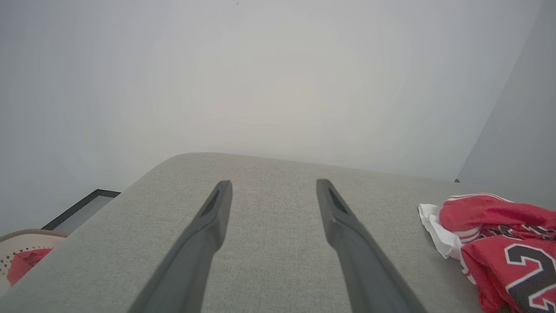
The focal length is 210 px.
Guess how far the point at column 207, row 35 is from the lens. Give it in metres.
Approx. 0.546 metres.

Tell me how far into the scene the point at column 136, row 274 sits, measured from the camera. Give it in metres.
Approx. 0.230 metres.

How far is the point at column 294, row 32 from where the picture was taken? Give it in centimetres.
Approx. 53.3 centimetres.

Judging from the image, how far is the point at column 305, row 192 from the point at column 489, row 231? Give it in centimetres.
Approx. 24.0 centimetres.

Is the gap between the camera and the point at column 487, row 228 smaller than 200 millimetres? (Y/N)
N.

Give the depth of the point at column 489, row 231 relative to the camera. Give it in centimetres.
Approx. 25.5 centimetres.

